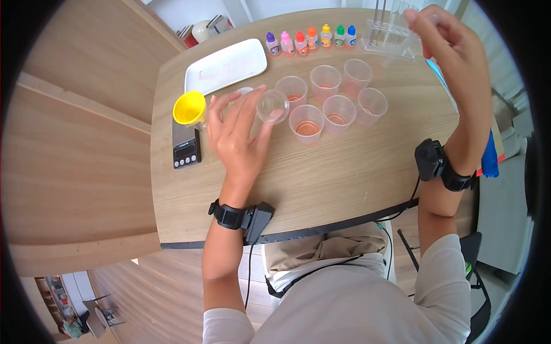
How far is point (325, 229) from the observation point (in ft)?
0.96

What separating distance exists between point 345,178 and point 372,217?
9.1 centimetres

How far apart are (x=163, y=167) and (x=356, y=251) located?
54.3 cm

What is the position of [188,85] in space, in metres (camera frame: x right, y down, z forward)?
(-0.203, -0.228, 0.370)

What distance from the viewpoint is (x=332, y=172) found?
0.976 ft

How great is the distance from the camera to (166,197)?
0.37 meters

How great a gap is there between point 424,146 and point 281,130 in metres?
0.25

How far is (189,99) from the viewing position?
0.879 ft

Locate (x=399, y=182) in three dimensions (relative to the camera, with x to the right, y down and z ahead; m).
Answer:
(0.242, 0.012, 0.261)

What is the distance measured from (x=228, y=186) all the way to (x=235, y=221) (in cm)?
5.5

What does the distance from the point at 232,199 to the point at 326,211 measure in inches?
6.36

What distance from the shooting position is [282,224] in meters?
0.31

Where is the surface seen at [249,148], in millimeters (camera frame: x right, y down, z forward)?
(-23, -33, 212)

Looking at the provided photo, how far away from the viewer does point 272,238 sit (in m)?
0.31

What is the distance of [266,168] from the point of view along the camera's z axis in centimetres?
32.7

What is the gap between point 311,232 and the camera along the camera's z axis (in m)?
0.30

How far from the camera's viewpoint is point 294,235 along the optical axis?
0.999 feet

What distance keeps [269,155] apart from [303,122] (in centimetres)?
8.8
